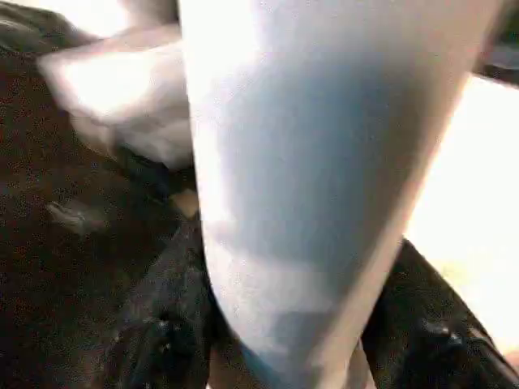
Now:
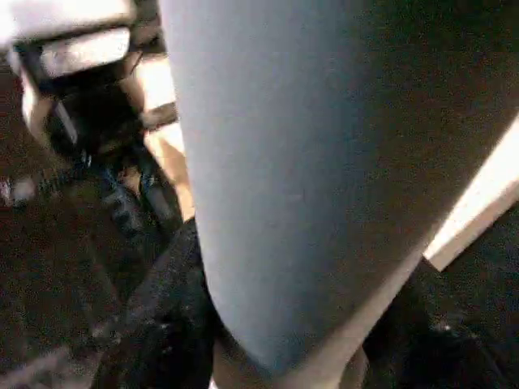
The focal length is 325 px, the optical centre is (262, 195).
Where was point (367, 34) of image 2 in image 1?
moved
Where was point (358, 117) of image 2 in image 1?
moved
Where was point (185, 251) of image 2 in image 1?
on the gripper
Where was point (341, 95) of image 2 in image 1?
moved
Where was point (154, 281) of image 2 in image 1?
on the gripper
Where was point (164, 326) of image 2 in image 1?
on the gripper
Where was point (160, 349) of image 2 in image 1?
on the gripper
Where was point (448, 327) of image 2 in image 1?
on the gripper
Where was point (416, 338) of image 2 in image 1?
on the gripper
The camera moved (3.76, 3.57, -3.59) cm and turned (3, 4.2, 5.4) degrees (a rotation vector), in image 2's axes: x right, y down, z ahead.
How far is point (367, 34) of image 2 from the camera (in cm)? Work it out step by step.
In image 1: it moved, so can't triangulate
Depth ≈ 3.4 cm
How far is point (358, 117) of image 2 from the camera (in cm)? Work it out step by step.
In image 1: it moved, so can't triangulate
Depth ≈ 3.8 cm
